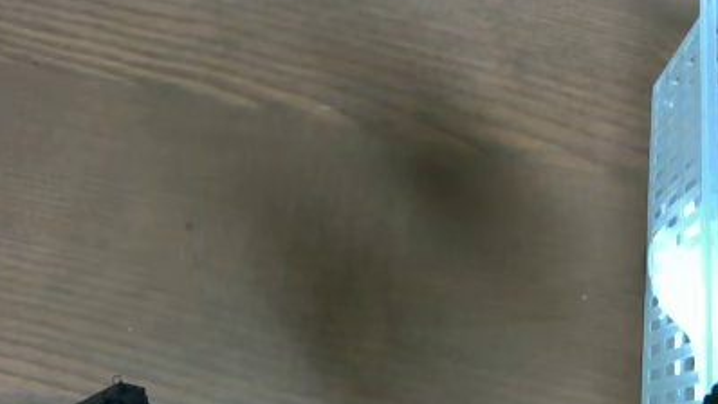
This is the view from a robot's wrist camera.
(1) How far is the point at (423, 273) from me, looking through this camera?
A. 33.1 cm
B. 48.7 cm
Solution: A
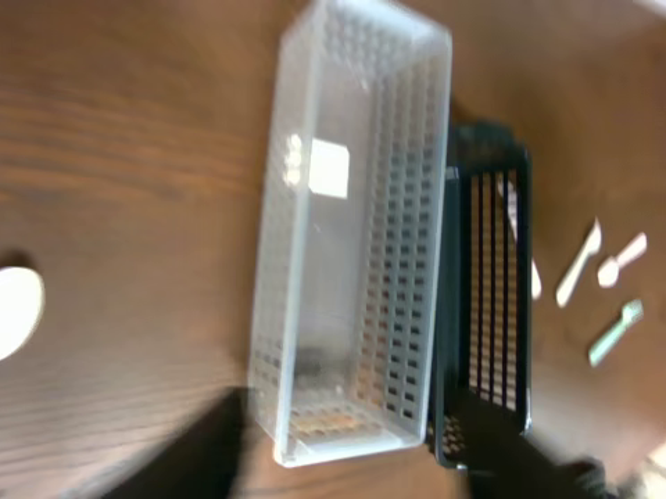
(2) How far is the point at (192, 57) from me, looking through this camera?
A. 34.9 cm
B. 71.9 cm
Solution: A
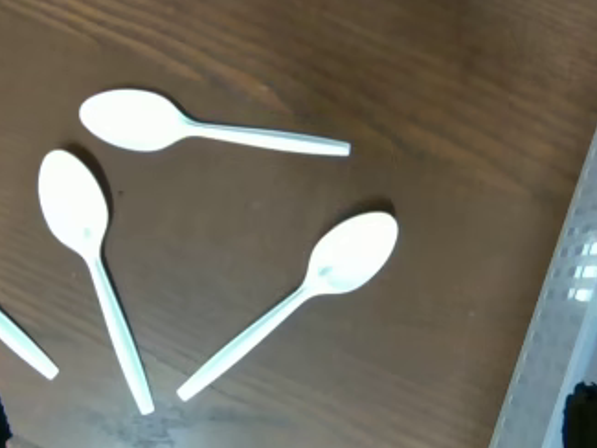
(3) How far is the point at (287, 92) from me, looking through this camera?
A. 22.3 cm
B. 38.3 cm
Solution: B
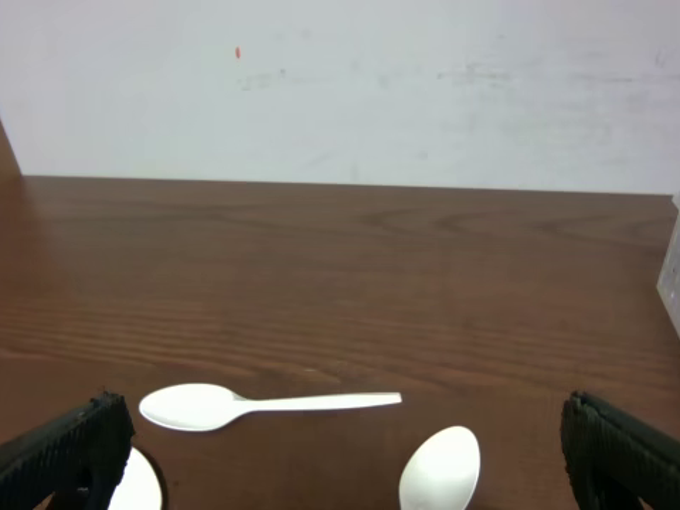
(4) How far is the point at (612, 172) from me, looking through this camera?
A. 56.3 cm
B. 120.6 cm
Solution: A
